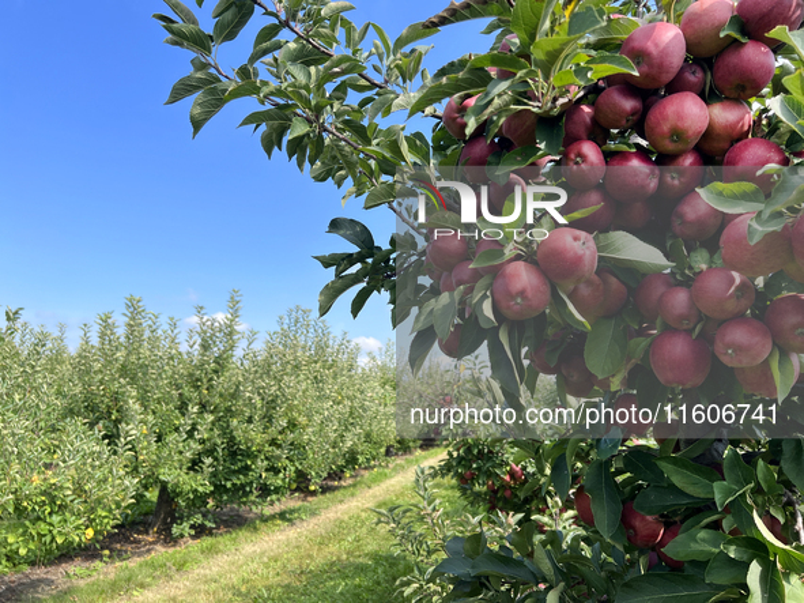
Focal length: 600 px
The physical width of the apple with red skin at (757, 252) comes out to 7 centimeters.
